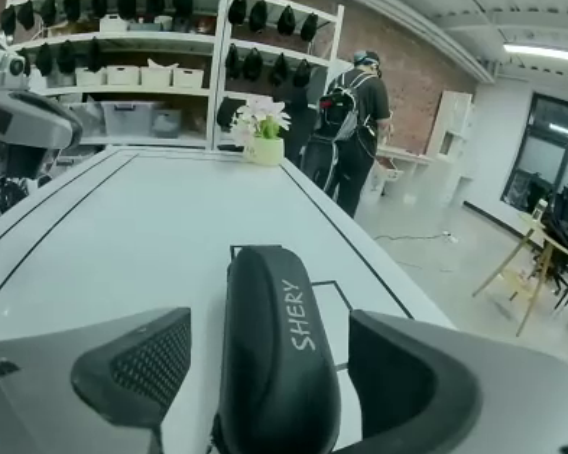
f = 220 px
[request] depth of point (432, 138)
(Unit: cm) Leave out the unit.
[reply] 325.1
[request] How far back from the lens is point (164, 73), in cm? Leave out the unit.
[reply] 135.9
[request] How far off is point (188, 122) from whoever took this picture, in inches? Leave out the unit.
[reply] 78.6
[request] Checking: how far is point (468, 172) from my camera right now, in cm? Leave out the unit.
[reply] 338.6
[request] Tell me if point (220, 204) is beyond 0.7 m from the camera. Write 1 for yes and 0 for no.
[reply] 0
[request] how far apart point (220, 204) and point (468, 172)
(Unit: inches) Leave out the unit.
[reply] 189.6
